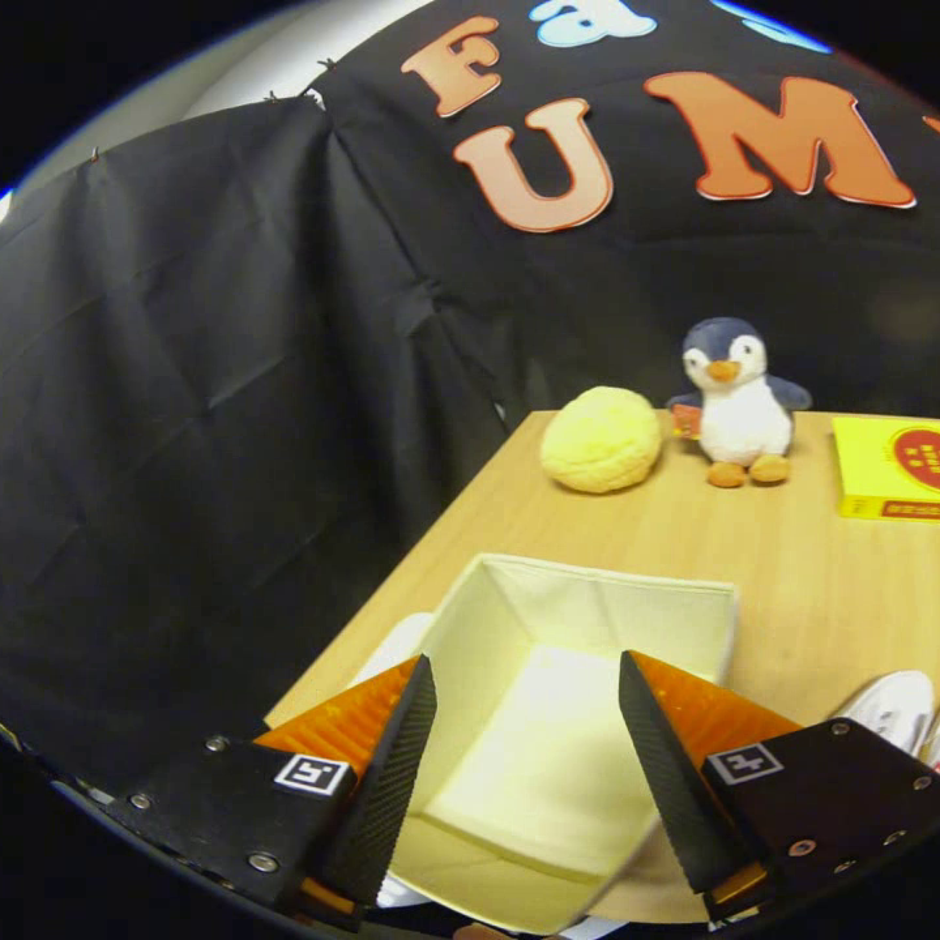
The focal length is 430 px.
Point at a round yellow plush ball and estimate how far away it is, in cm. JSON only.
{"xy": [599, 448], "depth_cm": 51.7}
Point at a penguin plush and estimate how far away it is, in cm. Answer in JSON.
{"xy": [744, 400], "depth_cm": 45.1}
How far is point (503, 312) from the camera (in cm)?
90.8
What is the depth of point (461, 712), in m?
0.293
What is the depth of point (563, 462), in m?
0.545
